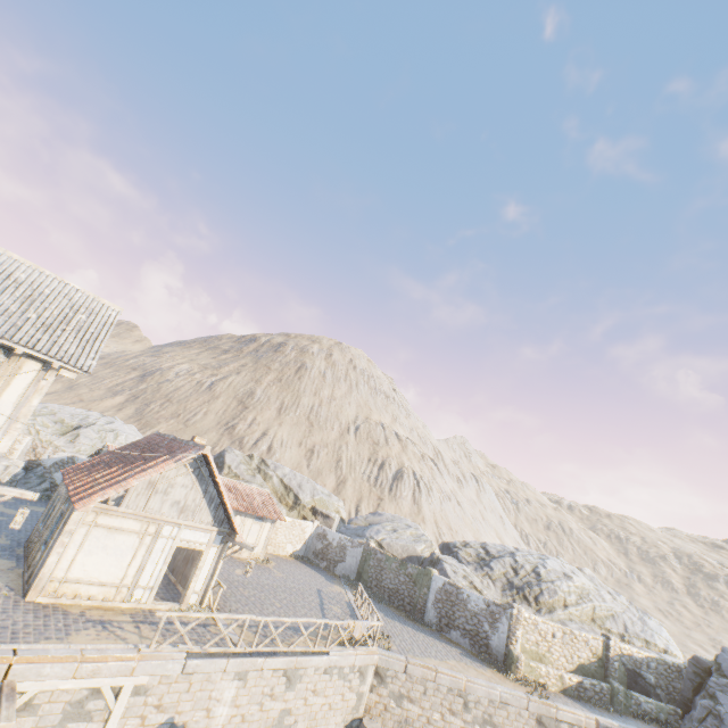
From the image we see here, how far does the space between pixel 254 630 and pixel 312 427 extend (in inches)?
2186

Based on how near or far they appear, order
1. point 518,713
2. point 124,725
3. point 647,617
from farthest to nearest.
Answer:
point 647,617 > point 518,713 > point 124,725

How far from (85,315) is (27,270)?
7.49 ft

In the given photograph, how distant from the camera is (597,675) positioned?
2070cm

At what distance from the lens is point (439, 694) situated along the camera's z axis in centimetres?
1633

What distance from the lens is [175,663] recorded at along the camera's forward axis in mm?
10875

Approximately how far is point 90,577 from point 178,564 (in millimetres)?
5398

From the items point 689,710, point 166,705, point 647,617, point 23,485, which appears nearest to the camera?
point 166,705

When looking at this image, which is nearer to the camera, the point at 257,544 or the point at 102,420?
the point at 257,544

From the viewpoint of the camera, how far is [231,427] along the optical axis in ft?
201

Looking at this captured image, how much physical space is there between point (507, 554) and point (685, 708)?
14.0 meters

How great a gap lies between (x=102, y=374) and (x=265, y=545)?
65439 mm

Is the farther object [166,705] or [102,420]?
[102,420]

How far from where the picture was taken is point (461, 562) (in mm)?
30938

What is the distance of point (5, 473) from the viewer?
76.4ft

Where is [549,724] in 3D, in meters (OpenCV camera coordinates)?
(8.53, 16.50, 16.69)

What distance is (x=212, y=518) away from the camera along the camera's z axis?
1523 centimetres

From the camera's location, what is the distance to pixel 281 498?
118 feet

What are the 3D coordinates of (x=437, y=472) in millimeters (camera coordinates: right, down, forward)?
(15042, 22271, 74625)

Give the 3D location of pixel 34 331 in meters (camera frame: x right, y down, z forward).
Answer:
(-10.59, -1.04, 11.70)

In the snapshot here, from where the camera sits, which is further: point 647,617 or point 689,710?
point 647,617

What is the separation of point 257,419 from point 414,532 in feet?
131

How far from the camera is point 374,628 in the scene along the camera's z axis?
1767cm
